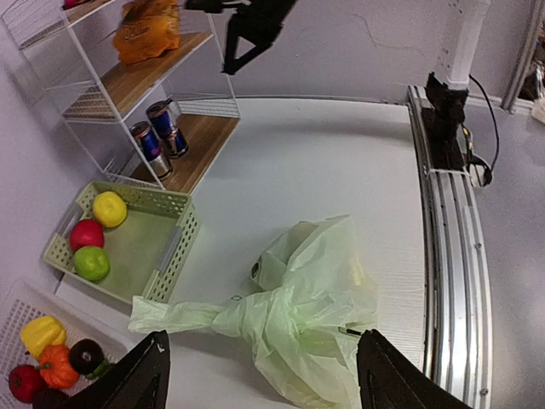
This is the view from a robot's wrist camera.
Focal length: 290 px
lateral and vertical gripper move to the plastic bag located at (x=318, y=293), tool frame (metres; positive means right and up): [+0.05, -0.11]
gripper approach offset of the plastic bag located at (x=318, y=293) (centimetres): 14
